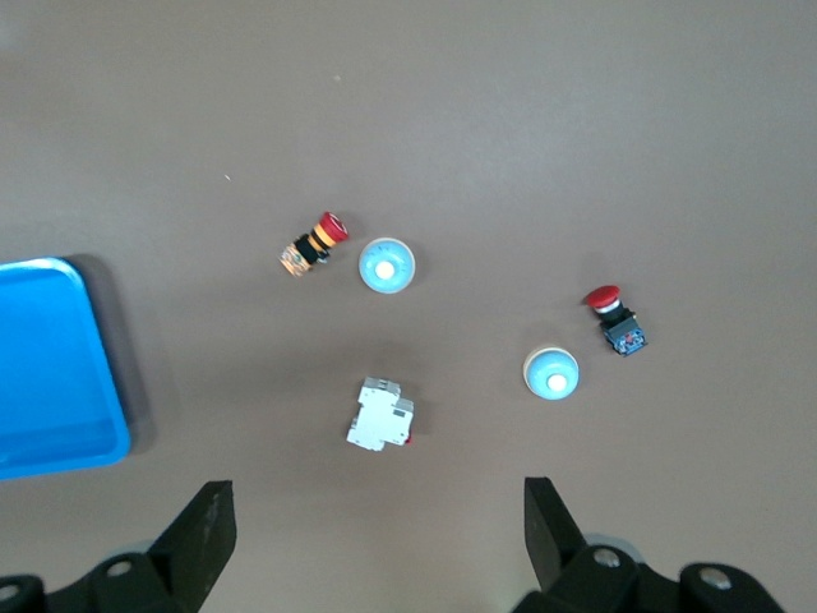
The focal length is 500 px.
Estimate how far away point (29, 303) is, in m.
0.60
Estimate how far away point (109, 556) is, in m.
0.68
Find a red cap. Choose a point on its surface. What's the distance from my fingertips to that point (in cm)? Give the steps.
Where the fingertips would meet: at (378, 488), depth ~ 16.4 cm
Red cap: at (333, 226), depth ~ 54.3 cm
Ahead = object depth - fingertip depth = 54.3 - 16.4 = 37.9 cm
Right of the fingertips ~ -7.4 cm
Down from the fingertips ~ -14.9 cm
Straight-line distance = sqrt(ahead**2 + right**2 + down**2) = sqrt(37.9**2 + (-7.4)**2 + (-14.9)**2) = 41.4 cm
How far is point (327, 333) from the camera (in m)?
0.60
